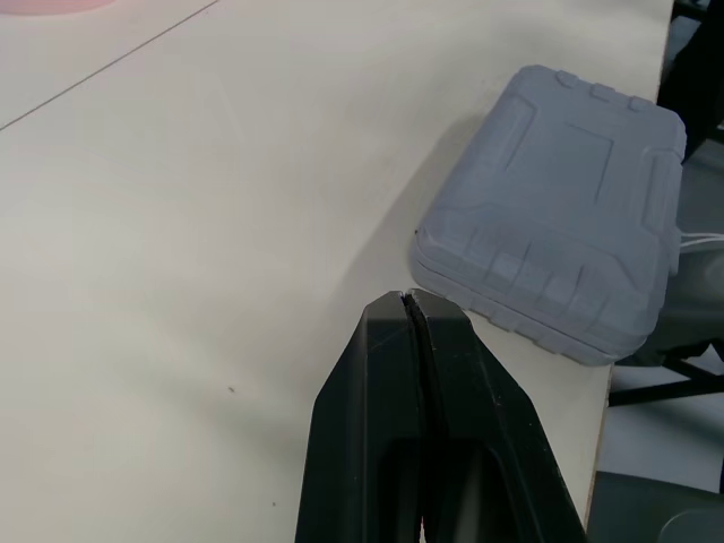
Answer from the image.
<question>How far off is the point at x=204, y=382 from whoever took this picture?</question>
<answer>7.7 in</answer>
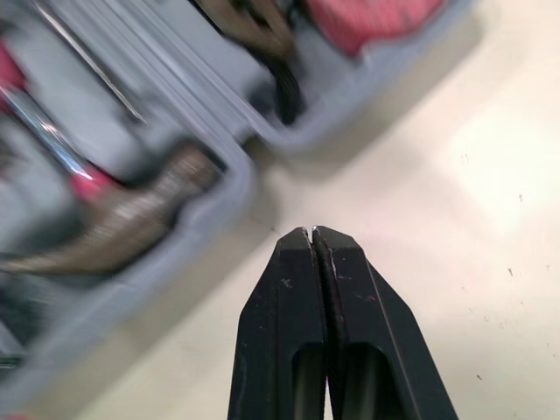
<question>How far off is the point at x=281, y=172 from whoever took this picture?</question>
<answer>5.1 in</answer>
